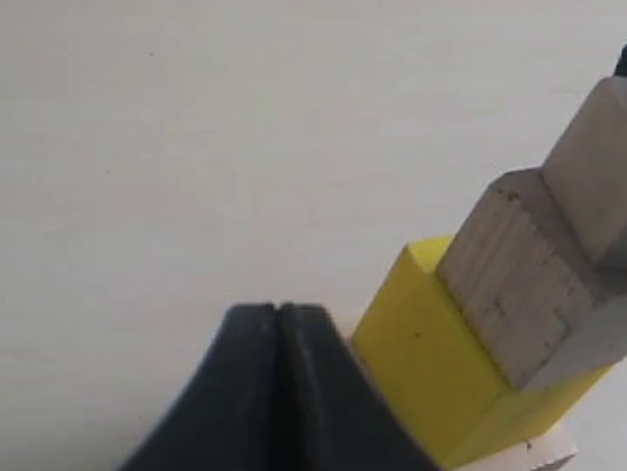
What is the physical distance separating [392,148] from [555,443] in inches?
10.07

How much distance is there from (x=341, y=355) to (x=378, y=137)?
0.467 m

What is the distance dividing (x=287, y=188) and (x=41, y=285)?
15.5cm

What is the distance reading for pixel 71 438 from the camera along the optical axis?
37.8 centimetres

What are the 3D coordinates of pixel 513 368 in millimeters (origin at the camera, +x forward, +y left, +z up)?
(279, -62, -41)

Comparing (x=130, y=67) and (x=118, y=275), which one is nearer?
(x=118, y=275)

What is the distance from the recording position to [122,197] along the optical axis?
46.8 cm

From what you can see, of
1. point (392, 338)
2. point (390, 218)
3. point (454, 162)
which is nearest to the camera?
point (392, 338)

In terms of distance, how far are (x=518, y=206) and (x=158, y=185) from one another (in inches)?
10.39

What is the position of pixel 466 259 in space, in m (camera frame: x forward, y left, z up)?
(0.286, -0.050, -0.007)

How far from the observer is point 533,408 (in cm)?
30.7

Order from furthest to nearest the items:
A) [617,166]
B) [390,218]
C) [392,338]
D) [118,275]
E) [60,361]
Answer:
1. [390,218]
2. [118,275]
3. [60,361]
4. [392,338]
5. [617,166]

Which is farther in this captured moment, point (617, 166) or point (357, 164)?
point (357, 164)

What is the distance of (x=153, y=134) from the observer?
505 mm

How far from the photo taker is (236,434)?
8.5 cm

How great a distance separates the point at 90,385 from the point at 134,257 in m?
0.075

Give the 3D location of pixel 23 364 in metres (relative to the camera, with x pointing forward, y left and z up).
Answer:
(0.392, 0.130, -0.057)

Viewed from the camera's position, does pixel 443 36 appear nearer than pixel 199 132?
No

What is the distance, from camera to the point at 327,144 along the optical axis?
1.779 ft

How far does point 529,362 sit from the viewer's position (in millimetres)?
273

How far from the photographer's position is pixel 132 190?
473 millimetres

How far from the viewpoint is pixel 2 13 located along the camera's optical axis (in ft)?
1.756

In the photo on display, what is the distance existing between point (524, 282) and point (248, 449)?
19.8cm
